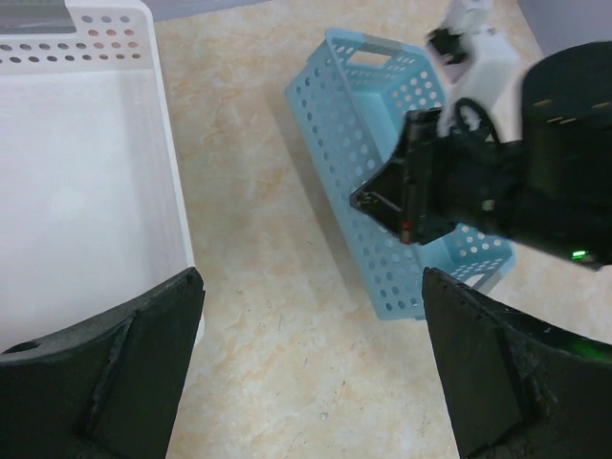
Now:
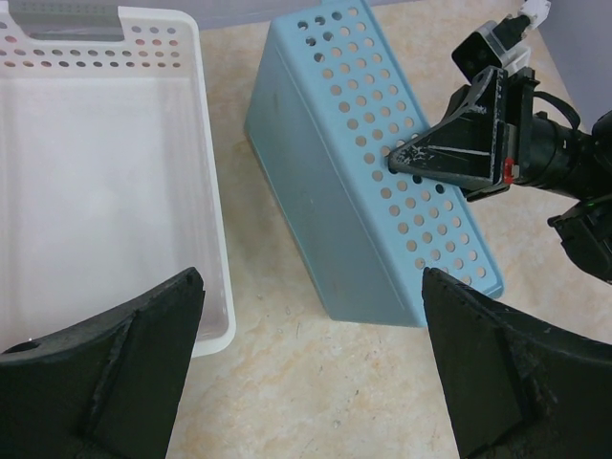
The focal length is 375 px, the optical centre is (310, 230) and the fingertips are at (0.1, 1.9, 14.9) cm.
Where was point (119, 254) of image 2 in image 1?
[87, 257]
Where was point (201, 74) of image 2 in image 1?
[157, 63]
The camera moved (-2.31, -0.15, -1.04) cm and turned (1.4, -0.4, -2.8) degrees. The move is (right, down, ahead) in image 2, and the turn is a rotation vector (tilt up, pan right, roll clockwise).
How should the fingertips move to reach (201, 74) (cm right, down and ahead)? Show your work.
In image 1: (157, 63)
Lens distortion: small
Without the rotation = (157, 63) rotated by (-1.4, 0.4, 2.8) degrees = (170, 67)
Parallax in x = 170 - 201 = -31 px
Pixels from centre = 170 - 310 = -140 px
Depth = (focal length * move right - pixels from centre * move ahead) / parallax = (375 * (-2.31) - (-140) * (-1.04)) / (-31) = (-866.25 - 145.6) / (-31) = -1011.85 / (-31) = 32.6 cm
Right of the camera: about -9.6 cm
Down from the camera: about -13.7 cm
Offset = (right, down, depth) - fingertips = (-9.6, -13.7, 32.6) - (0.1, 1.9, 14.9) = (-9.7, -15.6, 17.7) cm
Between the fingers? no
